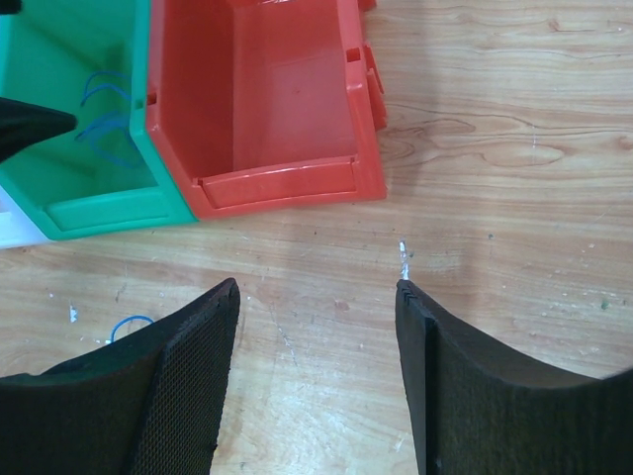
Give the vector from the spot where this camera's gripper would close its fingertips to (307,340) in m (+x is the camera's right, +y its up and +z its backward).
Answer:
(-0.006, -0.045, -0.115)

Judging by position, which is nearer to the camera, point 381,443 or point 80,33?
point 381,443

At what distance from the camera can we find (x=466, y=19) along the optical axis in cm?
26.5

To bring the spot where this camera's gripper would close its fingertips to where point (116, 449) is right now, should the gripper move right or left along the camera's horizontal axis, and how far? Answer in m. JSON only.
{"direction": "left", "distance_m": 0.031}

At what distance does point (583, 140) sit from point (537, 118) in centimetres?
2.7

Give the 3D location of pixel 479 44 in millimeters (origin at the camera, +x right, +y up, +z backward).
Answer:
(102, 121, -259)

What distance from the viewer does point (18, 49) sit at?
0.288 m

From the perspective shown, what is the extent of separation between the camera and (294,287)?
0.895 feet

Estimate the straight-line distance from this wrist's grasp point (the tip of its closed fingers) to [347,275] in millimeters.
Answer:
115

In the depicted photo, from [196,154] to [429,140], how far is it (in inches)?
5.59

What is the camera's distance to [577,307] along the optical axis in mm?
218

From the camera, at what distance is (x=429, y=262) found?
247 mm

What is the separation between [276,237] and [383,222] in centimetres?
7.2

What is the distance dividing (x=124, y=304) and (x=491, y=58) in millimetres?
300

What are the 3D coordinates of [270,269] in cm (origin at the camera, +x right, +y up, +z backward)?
(-3.0, -2.1, -28.1)

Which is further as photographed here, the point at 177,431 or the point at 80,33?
the point at 80,33

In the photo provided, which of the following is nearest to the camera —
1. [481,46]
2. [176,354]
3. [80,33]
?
[176,354]

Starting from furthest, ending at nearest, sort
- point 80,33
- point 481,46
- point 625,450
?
point 80,33 > point 481,46 > point 625,450

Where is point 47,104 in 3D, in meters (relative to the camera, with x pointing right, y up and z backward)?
(-0.189, 0.094, -0.305)

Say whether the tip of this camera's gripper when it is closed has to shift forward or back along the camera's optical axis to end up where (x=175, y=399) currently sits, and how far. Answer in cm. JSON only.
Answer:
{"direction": "back", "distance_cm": 6.1}

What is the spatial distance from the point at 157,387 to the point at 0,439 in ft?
0.107

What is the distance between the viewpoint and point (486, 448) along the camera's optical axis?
0.061m

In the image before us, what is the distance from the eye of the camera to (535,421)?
0.156 ft

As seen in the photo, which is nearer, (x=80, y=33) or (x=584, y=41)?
(x=584, y=41)

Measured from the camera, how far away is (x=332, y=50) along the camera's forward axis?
0.291 m

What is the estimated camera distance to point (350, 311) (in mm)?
258

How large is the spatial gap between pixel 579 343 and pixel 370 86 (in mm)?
170
